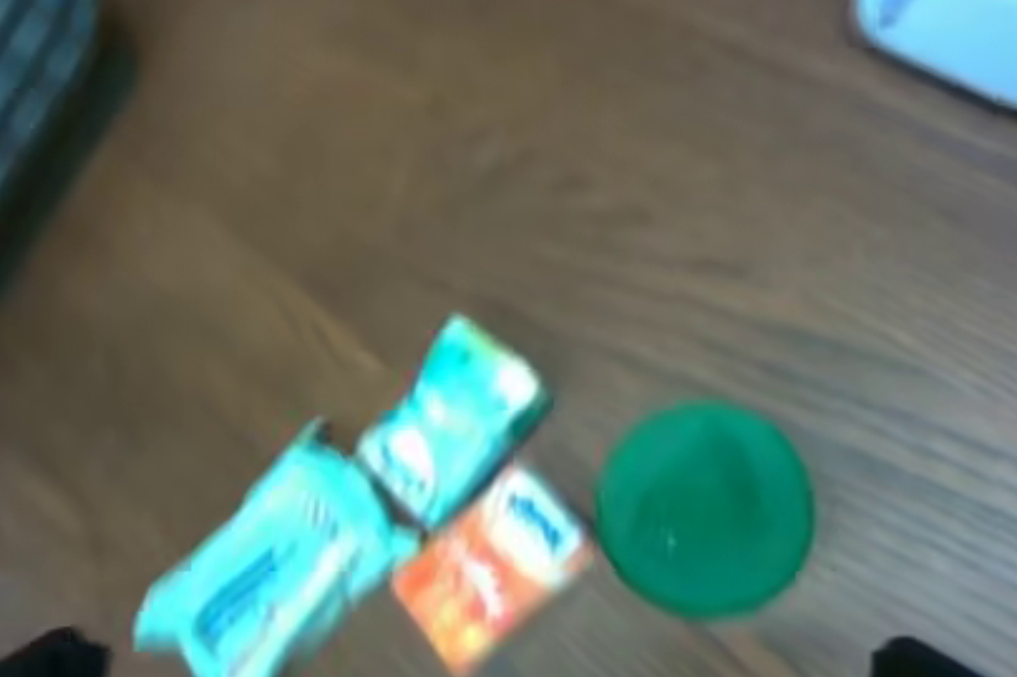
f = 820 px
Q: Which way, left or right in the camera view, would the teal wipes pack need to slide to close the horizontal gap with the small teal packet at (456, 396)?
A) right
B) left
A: A
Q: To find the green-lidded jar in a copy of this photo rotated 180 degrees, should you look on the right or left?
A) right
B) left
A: B
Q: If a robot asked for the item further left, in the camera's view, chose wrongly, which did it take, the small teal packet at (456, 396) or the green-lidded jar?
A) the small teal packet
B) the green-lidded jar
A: B
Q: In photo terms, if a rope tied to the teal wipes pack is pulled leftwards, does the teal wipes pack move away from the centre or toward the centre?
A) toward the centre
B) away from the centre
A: B
